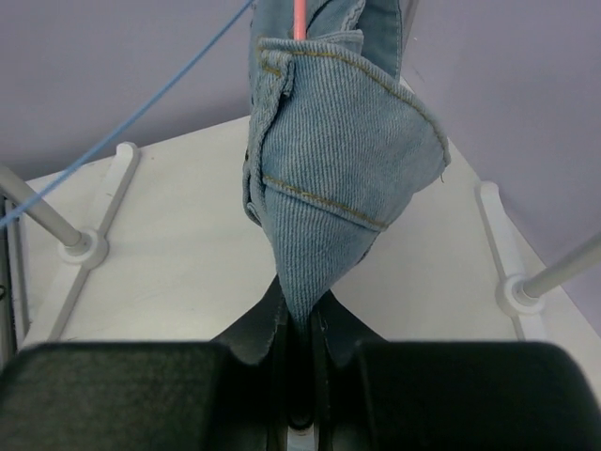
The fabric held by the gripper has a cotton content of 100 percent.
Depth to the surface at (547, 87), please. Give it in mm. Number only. 453
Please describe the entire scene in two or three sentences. A dark gripper at the bottom of the view pinches a piece of blue denim fabric with tan stitching. A thin pink strip and a thin blue line are visible near the top, in front of a large pale surface. Light-coloured poles with flat, elongated bases stand on either side, and the surrounding background is greyish.
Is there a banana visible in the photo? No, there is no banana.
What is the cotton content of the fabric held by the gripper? The cotton content of the fabric is 100 percent.
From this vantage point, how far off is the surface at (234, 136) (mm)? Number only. 643
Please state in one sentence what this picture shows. The picture shows a dark gripper grasping a piece of blue denim fabric above a pale surface, with light-coloured poles on both sides.
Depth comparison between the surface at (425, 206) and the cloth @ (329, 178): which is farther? surface at (425, 206)
